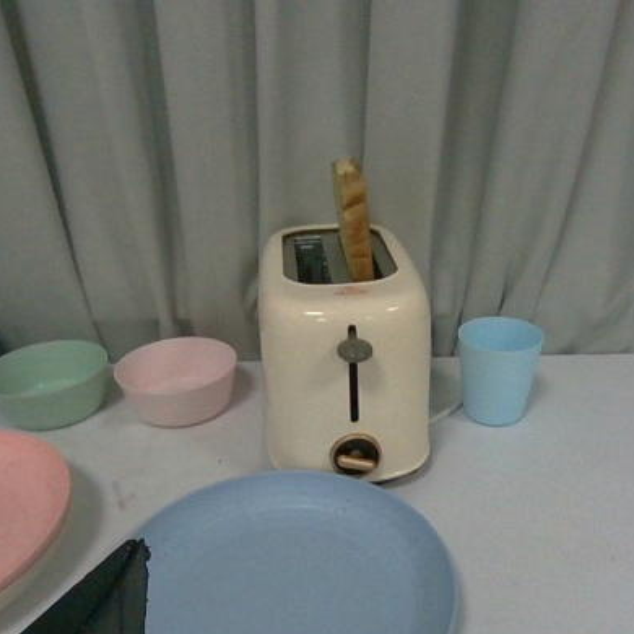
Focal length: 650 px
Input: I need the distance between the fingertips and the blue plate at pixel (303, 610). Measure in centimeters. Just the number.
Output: 33.4
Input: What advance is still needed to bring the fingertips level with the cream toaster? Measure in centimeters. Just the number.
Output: 32.7
